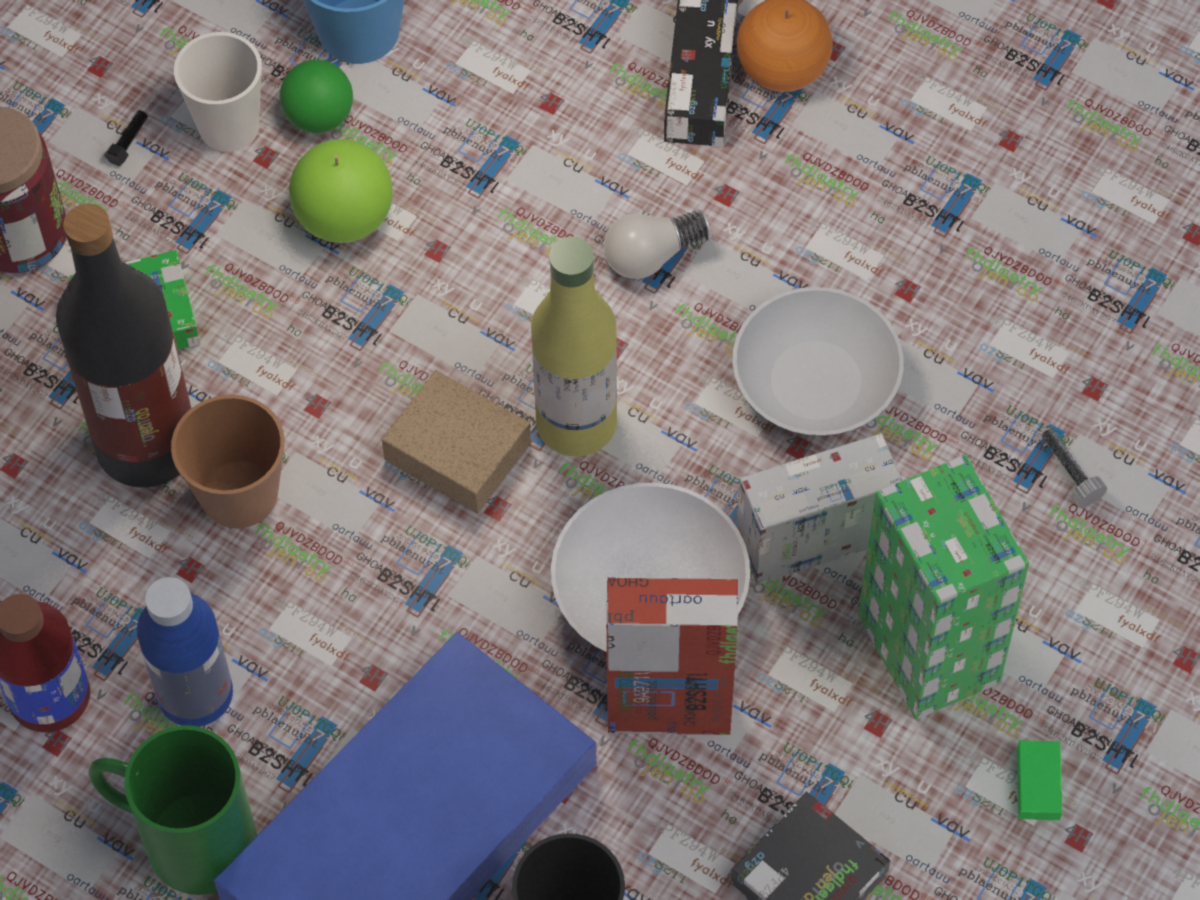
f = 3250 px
> Depth reading at the spot at (565, 786)?
7.4 ft
> The box at pixel (941, 586) — depth?
7.0 ft
> Find the depth of the spot at (138, 289).
7.2 ft
> What's the camera's distance to the block at pixel (1039, 780)?
7.4 ft
> The bowl at pixel (818, 361) is how far from the camera?
7.9 ft
> Let me check the distance from the bowl at pixel (818, 361) to the box at pixel (941, 586).
1.1 ft
> What is the Euclidean distance between the block at pixel (1039, 780) and the spot at (7, 582)?
2.5 ft
